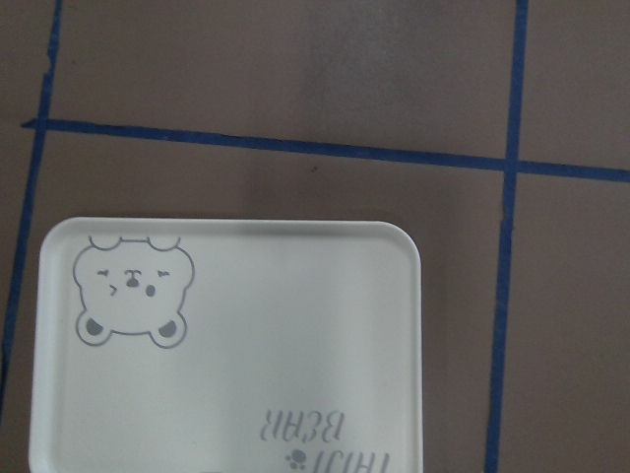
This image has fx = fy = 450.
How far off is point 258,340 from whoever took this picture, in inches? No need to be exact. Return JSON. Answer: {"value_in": 15}
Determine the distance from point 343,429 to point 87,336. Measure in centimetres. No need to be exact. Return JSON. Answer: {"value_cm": 23}
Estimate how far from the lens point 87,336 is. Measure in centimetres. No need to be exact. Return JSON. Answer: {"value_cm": 38}
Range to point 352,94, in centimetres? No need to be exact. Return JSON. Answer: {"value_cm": 40}
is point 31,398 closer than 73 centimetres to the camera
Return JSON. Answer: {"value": true}
